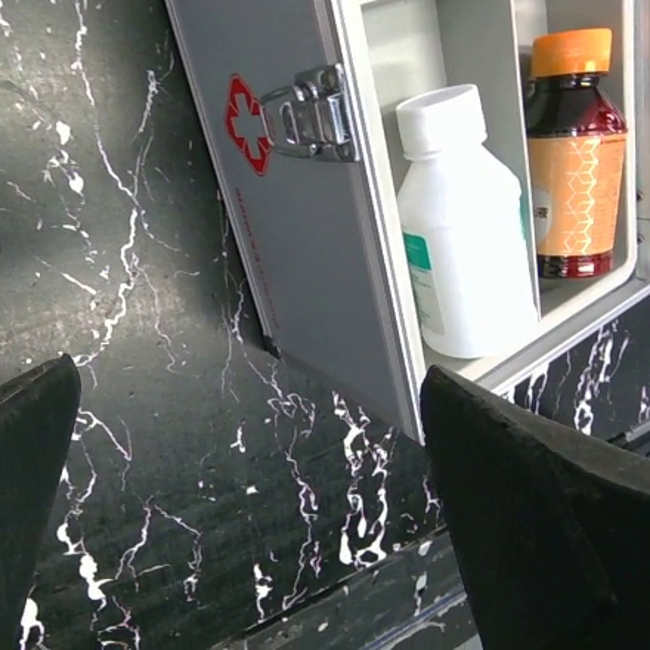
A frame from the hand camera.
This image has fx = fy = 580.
<question>gripper has to go left to reach the white bottle at <458, 198>? Answer yes or no.</question>
<answer>No</answer>
<question>Does the orange cap at <579, 50> appear on the left or right relative to the tool tip?</question>
<answer>Right</answer>
<question>Would the white bottle at <458, 198> remain out ahead of the end effector after it moves 10cm forward? Answer yes or no.</question>
<answer>No</answer>
<question>Please estimate how far the orange cap at <579, 50> lies ahead of the gripper tips along its pointing axis.</question>
<answer>13.9cm</answer>
